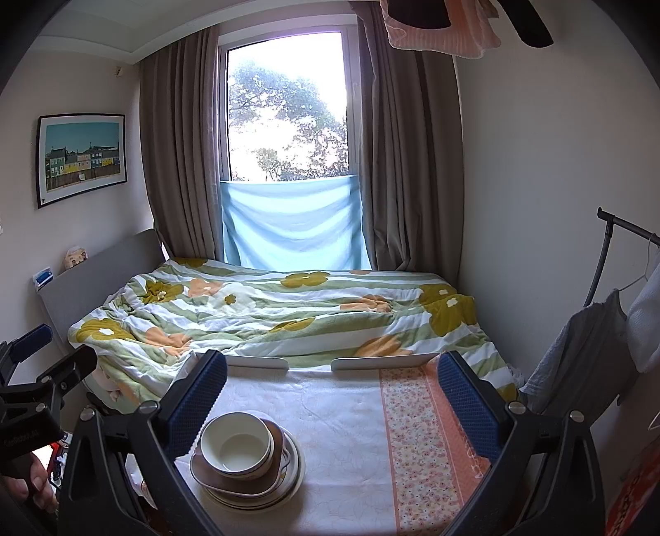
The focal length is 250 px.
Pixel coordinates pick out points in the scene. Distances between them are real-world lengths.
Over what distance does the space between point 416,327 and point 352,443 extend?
2.067 ft

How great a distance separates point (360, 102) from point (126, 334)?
1793 millimetres

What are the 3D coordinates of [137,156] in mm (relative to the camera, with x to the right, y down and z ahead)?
(-1372, -890, 1247)

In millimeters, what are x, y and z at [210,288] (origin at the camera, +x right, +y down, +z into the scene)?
(-700, 39, 1363)

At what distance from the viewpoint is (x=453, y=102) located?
1095 millimetres

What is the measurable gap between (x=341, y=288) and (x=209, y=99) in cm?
146.5

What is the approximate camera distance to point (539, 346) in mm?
684

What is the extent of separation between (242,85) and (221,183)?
761 millimetres

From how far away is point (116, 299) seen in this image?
992mm

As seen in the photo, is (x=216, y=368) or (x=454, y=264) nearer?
(x=216, y=368)

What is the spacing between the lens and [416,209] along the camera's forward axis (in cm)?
140.0

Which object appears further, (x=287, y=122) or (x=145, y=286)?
(x=287, y=122)

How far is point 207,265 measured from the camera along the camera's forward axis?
1.612m

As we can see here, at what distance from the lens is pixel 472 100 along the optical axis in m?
0.947

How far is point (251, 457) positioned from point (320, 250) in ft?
4.950

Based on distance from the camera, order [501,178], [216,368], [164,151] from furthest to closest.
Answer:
[164,151] > [501,178] > [216,368]

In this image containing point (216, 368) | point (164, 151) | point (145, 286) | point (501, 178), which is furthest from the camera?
point (164, 151)

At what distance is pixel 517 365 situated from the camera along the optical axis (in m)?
0.814

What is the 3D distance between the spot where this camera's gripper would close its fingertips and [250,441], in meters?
0.340

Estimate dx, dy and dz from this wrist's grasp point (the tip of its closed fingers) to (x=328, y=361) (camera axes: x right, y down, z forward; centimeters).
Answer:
(-0.6, 24.4, 73.4)

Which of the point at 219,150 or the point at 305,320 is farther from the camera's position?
the point at 219,150

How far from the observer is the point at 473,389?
8.4 cm

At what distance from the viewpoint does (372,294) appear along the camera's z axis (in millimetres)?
1240

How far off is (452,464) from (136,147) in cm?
222.5

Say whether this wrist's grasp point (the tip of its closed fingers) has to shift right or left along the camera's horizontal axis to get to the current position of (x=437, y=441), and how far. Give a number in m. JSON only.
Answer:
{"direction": "right", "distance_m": 0.198}

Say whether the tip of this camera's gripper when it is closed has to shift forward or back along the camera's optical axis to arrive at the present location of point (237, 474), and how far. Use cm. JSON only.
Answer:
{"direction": "forward", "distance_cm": 12.6}

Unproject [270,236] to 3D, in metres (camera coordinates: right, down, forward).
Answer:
(-0.423, -0.316, 1.731)
